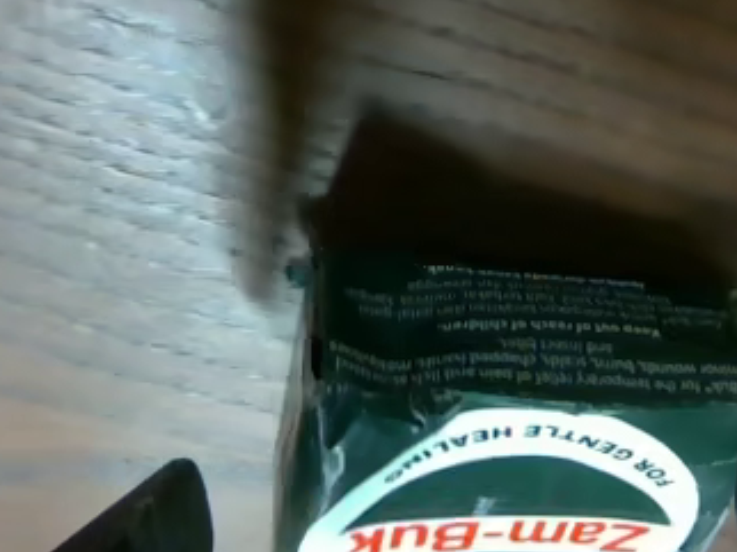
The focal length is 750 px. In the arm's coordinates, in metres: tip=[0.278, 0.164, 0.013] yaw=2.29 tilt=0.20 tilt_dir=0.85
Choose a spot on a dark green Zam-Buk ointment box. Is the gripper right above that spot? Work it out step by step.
Dark green Zam-Buk ointment box: pixel (525, 406)
Going straight down, the gripper lands at: (447, 507)
Offset right in the image ≈ 0.008 m
Offset up in the image ≈ 0.022 m
Image right, in the arm's axes = (cos(yaw), sin(yaw)) = (cos(2.29), sin(2.29)) = (-0.659, 0.752)
Image up, in the arm's axes = (-sin(yaw), cos(yaw)) = (-0.752, -0.659)
Move = offset right × image right + offset up × image up = 0.008 × (-0.659, 0.752) + 0.022 × (-0.752, -0.659) = (-0.022, -0.008) m
New position = tip + move = (0.278, 0.164) + (-0.022, -0.008) = (0.256, 0.156) m
Distance to move = √((-0.022)² + (-0.008)²) = 0.023 m
Lined up (within 0.02 m)? 0.023 ≥ 0.02, so no
